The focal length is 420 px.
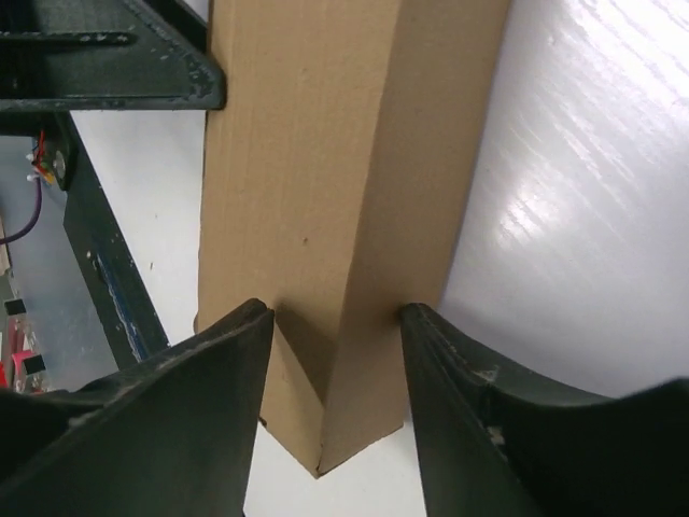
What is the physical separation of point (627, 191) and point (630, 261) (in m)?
0.020

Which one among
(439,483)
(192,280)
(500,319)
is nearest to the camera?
(439,483)

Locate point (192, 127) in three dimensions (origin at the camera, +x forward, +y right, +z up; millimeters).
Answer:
(276, -98, 84)

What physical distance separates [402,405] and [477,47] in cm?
13.3

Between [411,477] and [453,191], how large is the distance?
0.435 feet

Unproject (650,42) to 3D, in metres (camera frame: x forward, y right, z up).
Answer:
(0.111, 0.082, 0.056)

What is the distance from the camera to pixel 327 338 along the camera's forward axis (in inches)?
5.22

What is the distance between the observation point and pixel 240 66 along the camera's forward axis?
152 mm

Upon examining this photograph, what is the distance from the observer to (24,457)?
3.7cm

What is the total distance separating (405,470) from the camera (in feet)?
0.636

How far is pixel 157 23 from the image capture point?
151 mm

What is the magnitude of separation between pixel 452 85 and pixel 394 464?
16.6 centimetres

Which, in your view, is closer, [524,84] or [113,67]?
[524,84]

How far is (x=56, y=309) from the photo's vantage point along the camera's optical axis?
603mm

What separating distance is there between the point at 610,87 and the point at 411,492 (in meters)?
0.179

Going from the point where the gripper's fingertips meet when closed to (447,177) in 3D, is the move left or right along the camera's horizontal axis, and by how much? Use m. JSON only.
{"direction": "right", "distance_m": 0.037}

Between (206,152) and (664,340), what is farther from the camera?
(206,152)

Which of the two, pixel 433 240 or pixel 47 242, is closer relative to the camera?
pixel 433 240

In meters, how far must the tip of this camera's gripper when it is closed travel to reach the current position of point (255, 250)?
0.038

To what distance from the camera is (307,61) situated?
0.127 m

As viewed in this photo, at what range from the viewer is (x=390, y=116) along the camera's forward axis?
0.115 metres

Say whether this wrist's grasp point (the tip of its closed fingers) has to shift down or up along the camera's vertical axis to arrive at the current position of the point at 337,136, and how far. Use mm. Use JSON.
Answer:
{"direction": "up", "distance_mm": 53}

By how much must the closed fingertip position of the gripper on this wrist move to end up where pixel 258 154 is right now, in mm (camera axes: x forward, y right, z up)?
(1, -27, 54)

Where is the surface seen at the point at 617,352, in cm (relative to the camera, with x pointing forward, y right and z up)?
(12.7, 8.4, -3.0)

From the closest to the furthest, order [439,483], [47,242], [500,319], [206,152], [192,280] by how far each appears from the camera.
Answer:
[439,483], [500,319], [206,152], [192,280], [47,242]

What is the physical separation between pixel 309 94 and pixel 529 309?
101mm

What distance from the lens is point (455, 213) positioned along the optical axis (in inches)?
5.90
